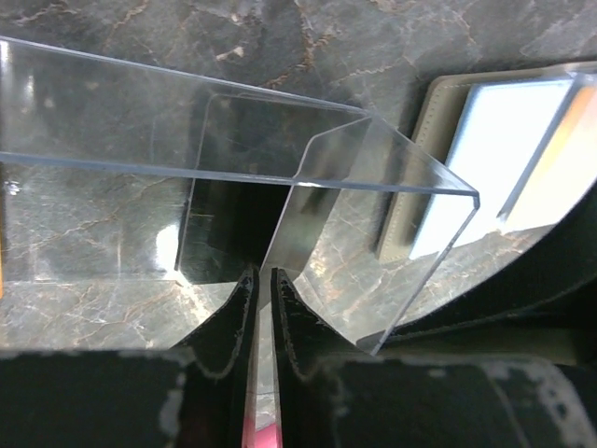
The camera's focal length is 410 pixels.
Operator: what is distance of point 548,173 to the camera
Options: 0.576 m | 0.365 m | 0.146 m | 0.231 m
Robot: 0.231 m
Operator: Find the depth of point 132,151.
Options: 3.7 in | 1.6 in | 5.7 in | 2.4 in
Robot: 3.7 in
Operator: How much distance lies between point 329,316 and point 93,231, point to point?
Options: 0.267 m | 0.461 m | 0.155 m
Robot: 0.155 m
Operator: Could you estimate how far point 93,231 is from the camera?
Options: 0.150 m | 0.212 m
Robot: 0.150 m
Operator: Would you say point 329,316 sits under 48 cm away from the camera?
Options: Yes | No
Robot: Yes
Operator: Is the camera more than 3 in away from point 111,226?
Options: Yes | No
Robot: Yes
